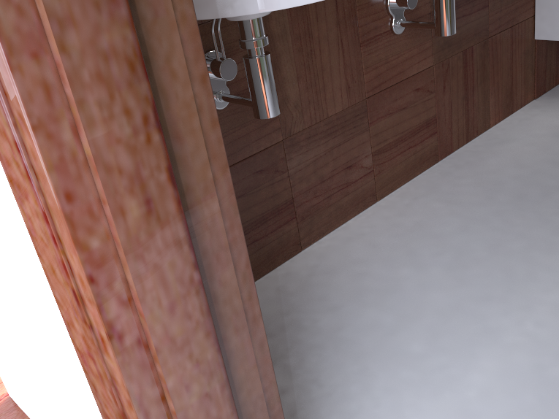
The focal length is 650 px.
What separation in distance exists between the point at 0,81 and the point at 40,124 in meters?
0.04

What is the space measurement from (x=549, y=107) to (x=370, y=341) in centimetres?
142

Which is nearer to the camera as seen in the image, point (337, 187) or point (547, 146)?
point (337, 187)

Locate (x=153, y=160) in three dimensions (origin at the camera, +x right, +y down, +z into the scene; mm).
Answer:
(-98, -39, 514)

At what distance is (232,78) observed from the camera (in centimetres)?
135

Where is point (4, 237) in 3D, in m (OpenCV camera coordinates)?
(-0.35, 0.04, 0.84)

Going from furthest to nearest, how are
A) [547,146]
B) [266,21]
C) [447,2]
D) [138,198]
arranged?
[547,146]
[447,2]
[266,21]
[138,198]

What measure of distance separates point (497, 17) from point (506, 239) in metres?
0.88

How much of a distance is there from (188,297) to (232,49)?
93 cm

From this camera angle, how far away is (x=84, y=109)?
466mm

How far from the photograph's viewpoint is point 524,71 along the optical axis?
231 cm

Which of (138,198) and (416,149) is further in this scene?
(416,149)

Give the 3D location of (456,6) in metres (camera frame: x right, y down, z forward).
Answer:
(0.53, -0.61, 1.93)

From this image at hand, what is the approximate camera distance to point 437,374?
4.02 feet

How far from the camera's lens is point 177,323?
0.57m

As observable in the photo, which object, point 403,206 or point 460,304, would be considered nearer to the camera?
point 460,304

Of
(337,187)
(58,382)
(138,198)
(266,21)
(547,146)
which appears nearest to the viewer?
(138,198)

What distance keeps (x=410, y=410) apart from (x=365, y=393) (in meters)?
0.09

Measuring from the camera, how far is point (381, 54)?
1.75 m

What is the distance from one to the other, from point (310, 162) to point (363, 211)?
0.29 m

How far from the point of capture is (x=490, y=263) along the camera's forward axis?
1.52 metres

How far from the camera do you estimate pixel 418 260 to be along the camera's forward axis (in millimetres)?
1581

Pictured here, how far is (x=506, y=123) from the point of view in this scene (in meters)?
2.26
